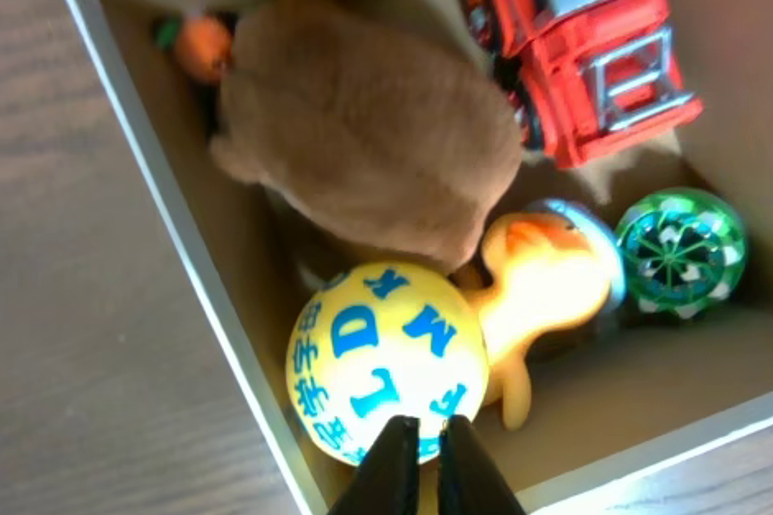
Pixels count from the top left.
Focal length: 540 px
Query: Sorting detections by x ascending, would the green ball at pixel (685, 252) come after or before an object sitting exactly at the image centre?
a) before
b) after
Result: b
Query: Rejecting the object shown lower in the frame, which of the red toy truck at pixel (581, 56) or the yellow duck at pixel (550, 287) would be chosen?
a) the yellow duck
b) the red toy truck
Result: b
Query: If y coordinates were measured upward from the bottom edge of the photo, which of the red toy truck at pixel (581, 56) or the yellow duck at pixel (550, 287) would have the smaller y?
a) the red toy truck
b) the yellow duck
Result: b
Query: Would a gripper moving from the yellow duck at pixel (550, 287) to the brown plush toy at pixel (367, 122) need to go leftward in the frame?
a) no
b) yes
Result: b
